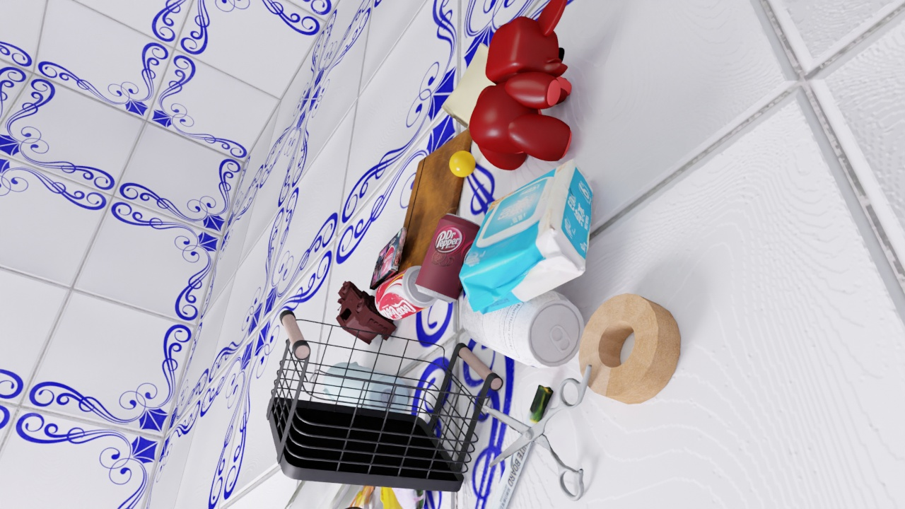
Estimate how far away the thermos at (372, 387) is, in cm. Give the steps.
Opposite edges: (323, 378), (411, 394)
Physical size across the view ≈ 13.6 cm
Size in pixels = sqrt((411 - 323)^2 + (394 - 378)^2) = 89 px
Focal length ≈ 650 px
Distance from the camera = focal length * physical size / size in pixels = 650 * 13.6 / 89 = 99.3 cm
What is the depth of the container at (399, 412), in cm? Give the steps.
Opposite edges: (281, 355), (503, 385)
Physical size across the view ≈ 25.5 cm
Size in pixels = sqrt((503 - 281)^2 + (385 - 355)^2) = 224 px
Distance from the camera = focal length * physical size / size in pixels = 650 * 25.5 / 224 = 74.0 cm
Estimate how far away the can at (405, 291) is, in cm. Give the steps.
Opposite edges: (374, 295), (419, 272)
Physical size across the view ≈ 7.5 cm
Size in pixels = sqrt((419 - 374)^2 + (295 - 272)^2) = 51 px
Distance from the camera = focal length * physical size / size in pixels = 650 * 7.5 / 51 = 95.6 cm
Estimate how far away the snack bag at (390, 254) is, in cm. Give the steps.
Opposite edges: (404, 227), (370, 289)
Physical size across the view ≈ 12.1 cm
Size in pixels = sqrt((404 - 370)^2 + (289 - 227)^2) = 71 px
Distance from the camera = focal length * physical size / size in pixels = 650 * 12.1 / 71 = 110.8 cm
